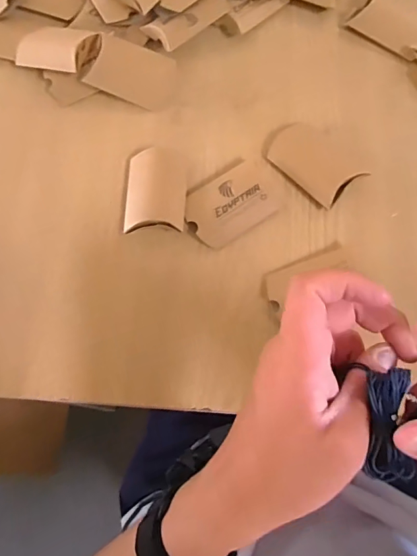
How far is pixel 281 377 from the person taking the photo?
220 mm

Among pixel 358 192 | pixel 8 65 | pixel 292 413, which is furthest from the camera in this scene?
pixel 8 65

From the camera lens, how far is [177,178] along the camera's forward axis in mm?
412

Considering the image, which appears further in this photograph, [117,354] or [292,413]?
[117,354]

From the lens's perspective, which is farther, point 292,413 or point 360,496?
point 360,496

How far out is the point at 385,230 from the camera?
398mm

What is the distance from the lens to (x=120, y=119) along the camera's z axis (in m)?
0.440

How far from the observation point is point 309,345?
0.714ft

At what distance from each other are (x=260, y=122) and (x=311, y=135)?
0.175ft

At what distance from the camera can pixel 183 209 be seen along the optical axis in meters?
0.401

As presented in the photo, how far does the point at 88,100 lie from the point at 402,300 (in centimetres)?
36.0

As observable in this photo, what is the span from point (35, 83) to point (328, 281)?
395 mm

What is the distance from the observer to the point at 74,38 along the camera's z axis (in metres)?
0.467

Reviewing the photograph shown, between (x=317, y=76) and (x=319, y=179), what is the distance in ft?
0.401

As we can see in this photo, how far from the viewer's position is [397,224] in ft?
1.308

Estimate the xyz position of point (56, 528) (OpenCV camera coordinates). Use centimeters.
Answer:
(-28.7, 47.2, 82.4)

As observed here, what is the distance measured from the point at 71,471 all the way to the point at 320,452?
76.5 cm

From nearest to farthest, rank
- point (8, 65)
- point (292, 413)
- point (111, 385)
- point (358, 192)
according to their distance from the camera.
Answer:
point (292, 413), point (111, 385), point (358, 192), point (8, 65)

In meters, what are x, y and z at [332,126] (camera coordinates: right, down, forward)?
(0.123, -0.150, 0.433)

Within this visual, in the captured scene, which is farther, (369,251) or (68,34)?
(68,34)

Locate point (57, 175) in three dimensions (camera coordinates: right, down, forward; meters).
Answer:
(-0.149, -0.101, 0.431)

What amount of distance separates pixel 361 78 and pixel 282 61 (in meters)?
0.083

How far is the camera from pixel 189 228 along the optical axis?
397 millimetres
